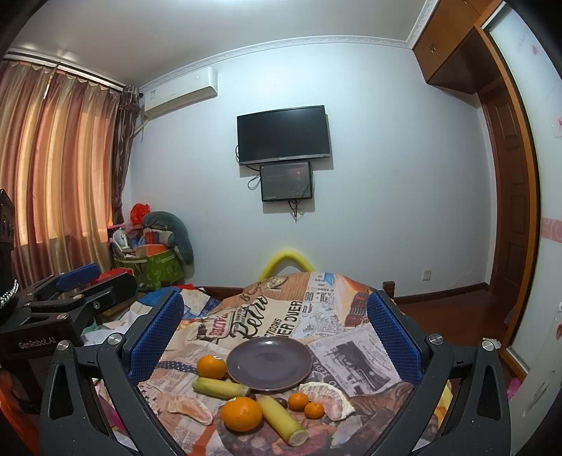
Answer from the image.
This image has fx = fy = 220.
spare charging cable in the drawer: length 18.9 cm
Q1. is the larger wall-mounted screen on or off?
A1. It looks off, the screen is dark.

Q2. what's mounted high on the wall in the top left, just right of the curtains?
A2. a white air conditioner

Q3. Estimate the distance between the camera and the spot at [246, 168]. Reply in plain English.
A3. Looking through the camera, the spot at [246, 168] is about 1.74 m away.

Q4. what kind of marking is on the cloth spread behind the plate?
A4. printed lettering

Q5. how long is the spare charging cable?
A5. 18.9 cm

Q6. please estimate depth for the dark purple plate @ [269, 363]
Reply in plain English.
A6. From the lens, the dark purple plate @ [269, 363] is about 0.44 m away.

